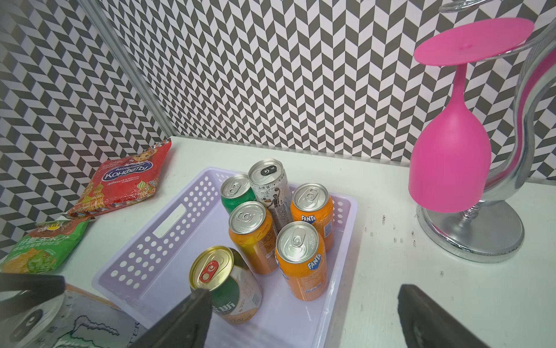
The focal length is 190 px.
My fingers vs the lavender basket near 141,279: how far apart, left to right?
[a] left 27.0 cm [b] right 27.0 cm
a
Left/right offset of the green-and-gold can near 221,273 with respect to the end effector?
[a] right 8.7 cm [b] left 8.7 cm
b
How far in front of the end effector tip, along its axis, is the lavender basket?
[a] 34.4 cm [b] 4.1 cm [c] 8.3 cm [d] 16.9 cm
d
Where's the green can near 236,191 relative to the claw, left or right?
[a] left [b] right
a
Tool tip moves 12 cm along its heading. Still short of the green can near 236,191 afterwards?
[a] No [b] Yes
b
How far is the green-and-gold can near 221,273 beyond where the jaws currently end, along the gripper axis?
[a] 9.7 cm [b] 15.6 cm
a
